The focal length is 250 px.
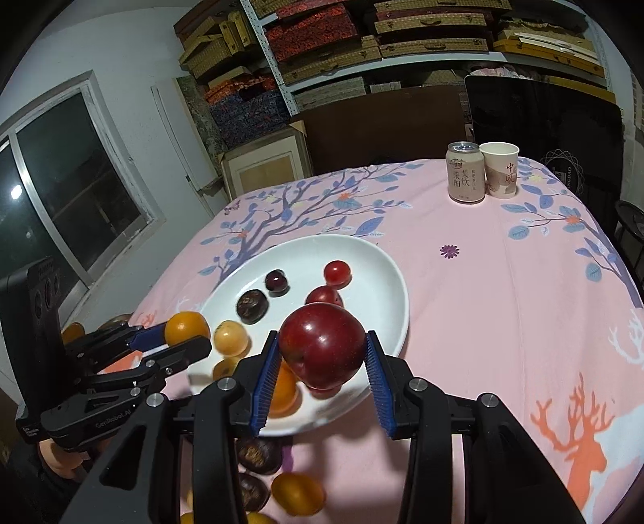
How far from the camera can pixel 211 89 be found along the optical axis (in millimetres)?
1201

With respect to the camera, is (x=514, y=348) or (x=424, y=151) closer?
(x=514, y=348)

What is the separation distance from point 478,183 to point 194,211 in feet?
5.058

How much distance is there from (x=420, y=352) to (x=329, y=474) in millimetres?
134

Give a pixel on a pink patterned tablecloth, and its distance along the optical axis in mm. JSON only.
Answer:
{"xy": [503, 302], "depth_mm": 205}

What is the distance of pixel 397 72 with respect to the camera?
0.890 m

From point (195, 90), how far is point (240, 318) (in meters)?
1.755

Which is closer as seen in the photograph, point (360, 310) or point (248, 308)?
point (360, 310)

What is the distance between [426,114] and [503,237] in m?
1.005

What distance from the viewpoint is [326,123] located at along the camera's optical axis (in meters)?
1.130

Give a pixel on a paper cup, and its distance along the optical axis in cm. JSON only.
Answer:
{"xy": [500, 169], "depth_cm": 29.0}

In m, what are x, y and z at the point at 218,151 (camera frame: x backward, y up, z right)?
(-1.472, 0.862, -0.739)

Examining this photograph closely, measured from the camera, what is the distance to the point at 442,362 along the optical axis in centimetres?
19.2

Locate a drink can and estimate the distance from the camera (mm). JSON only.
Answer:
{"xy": [466, 173], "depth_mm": 310}

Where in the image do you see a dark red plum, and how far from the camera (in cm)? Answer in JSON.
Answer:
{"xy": [322, 345], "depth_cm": 9.9}

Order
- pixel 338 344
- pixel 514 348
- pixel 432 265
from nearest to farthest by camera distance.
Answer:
pixel 338 344, pixel 514 348, pixel 432 265

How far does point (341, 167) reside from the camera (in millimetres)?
1259

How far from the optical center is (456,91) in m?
0.786

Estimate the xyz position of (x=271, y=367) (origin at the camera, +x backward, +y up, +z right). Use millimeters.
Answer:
(-95, -38, -22)

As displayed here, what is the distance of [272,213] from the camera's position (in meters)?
0.533

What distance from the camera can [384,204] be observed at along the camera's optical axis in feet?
1.351
